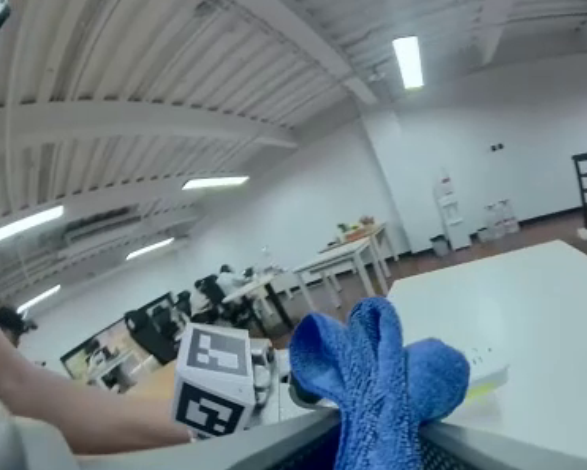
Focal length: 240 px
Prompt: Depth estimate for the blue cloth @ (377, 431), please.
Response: 6.2 centimeters

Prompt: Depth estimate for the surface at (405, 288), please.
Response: 69.6 centimeters

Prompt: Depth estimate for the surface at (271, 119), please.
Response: 403.9 centimeters

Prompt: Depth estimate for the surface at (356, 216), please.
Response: 433.7 centimeters

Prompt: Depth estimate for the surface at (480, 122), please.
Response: 299.1 centimeters

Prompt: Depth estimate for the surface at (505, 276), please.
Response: 44.8 centimeters

